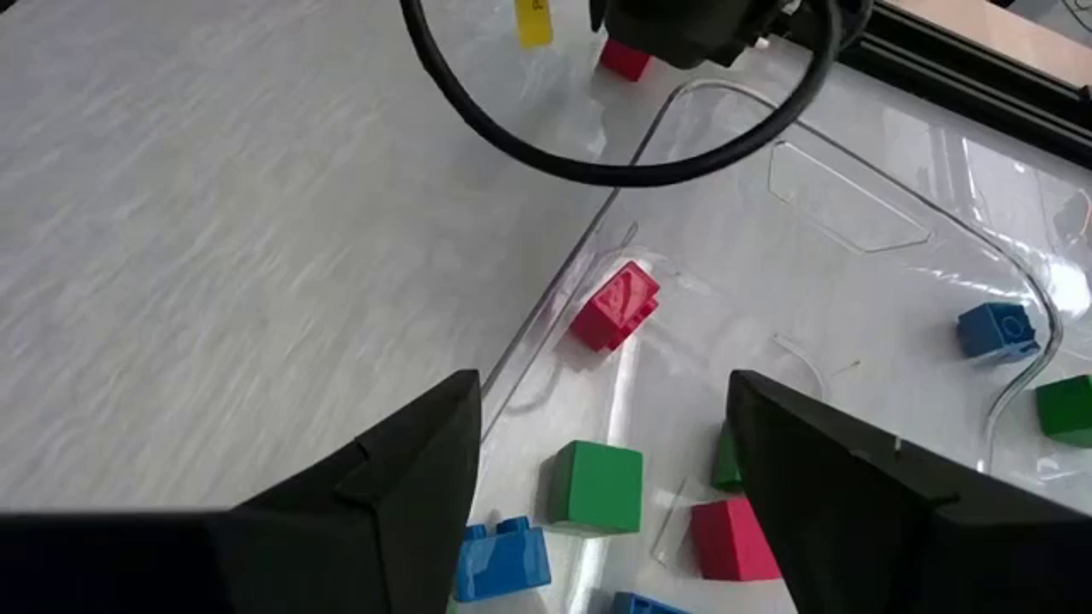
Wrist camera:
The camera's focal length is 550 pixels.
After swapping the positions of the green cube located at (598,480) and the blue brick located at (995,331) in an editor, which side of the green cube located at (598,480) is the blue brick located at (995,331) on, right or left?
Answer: Left
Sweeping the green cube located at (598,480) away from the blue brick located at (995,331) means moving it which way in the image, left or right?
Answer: Left
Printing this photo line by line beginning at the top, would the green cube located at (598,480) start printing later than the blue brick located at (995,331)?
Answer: Yes
